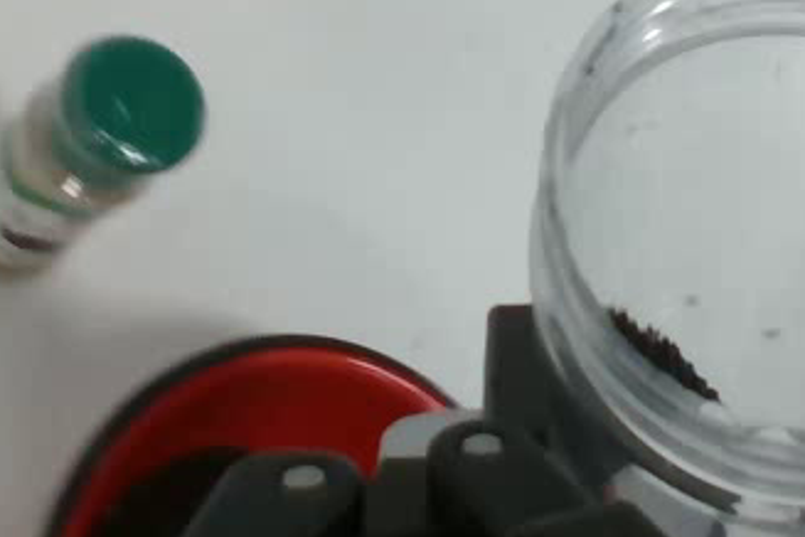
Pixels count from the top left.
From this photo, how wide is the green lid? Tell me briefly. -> 3.5 centimeters
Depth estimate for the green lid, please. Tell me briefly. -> Roughly 37.5 centimeters.
